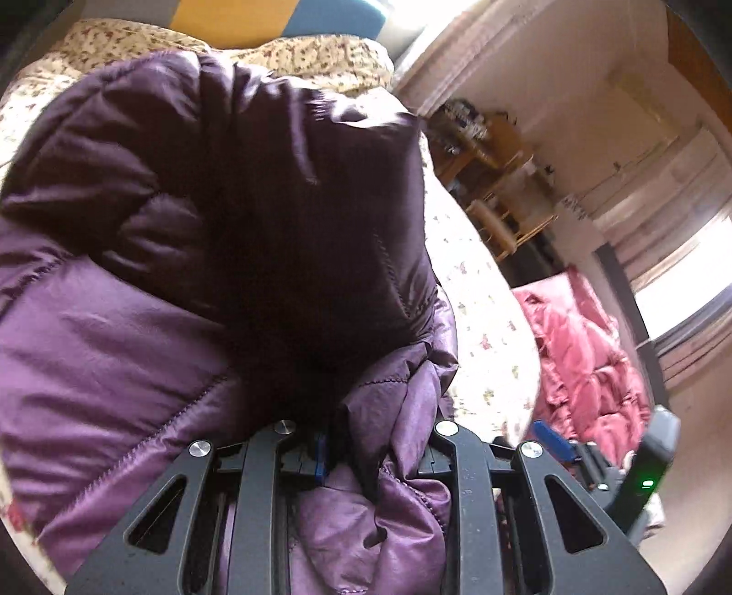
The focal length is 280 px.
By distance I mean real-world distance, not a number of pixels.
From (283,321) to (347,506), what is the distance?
6.4 centimetres

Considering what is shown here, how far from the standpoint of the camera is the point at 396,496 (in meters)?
0.060

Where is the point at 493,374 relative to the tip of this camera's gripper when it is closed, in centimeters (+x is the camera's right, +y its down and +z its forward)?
(15.9, 5.0, 18.6)

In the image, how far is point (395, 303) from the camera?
0.296ft

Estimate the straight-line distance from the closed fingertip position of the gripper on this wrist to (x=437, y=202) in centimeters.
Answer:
43.3

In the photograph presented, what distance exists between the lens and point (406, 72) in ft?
3.182

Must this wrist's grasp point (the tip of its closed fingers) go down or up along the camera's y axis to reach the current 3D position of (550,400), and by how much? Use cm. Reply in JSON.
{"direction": "down", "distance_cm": 21.1}

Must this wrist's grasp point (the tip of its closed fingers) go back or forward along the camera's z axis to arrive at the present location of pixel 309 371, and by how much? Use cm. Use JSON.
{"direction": "back", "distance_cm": 2.7}

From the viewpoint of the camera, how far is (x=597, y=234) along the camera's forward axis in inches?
71.25

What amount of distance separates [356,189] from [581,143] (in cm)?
292.3

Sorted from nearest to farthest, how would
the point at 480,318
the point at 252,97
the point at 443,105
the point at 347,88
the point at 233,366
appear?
1. the point at 252,97
2. the point at 233,366
3. the point at 480,318
4. the point at 347,88
5. the point at 443,105

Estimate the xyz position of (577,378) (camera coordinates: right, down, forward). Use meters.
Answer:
(0.599, 0.205, 0.612)

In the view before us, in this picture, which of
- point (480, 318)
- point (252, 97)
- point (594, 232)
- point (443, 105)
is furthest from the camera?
point (594, 232)

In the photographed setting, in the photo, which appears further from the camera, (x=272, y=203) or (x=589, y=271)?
(x=589, y=271)

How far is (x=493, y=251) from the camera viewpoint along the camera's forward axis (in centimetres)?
142.6

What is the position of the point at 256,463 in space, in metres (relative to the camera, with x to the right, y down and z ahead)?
(-0.028, 0.041, 0.061)

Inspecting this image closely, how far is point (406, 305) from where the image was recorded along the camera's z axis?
0.308 feet

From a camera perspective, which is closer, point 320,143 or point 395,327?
point 320,143

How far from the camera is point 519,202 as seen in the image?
1.596 metres

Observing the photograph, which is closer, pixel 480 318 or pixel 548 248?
pixel 480 318

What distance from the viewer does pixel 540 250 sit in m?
2.050

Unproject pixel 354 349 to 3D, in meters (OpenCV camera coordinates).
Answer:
(-0.004, 0.016, 0.099)

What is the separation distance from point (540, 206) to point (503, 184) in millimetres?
303

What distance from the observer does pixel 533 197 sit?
1.565m

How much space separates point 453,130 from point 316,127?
166.8 cm

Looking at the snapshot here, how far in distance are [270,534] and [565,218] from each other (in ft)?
9.320

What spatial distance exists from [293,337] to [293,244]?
0.035m
